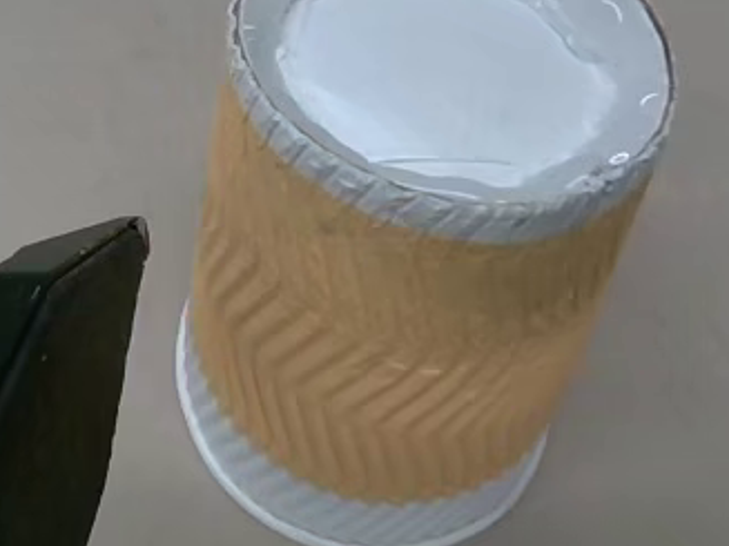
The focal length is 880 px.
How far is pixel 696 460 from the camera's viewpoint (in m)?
0.163

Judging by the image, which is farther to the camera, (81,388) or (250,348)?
(250,348)

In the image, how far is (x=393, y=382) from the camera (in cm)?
12.7

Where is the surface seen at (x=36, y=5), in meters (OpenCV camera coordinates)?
(-0.080, -0.065, 0.209)

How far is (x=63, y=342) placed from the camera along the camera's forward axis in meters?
0.077

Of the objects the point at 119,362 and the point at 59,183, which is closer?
the point at 119,362

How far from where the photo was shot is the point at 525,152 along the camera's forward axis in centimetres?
10.4

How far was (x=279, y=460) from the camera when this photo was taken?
0.485 ft

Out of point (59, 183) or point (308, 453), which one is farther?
point (59, 183)

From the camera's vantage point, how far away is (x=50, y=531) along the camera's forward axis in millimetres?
75

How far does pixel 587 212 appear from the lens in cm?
10.6

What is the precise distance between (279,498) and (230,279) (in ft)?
0.136

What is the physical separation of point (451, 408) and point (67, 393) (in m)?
0.068

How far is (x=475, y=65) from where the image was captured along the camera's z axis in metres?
0.109

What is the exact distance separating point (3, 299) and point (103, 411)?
0.019 m

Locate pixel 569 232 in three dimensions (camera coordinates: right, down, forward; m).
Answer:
(0.025, -0.005, 0.108)

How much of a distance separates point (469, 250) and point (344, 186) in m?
0.017

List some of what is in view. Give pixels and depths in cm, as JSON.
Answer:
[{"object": "cup", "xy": [426, 257], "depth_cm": 10.8}]
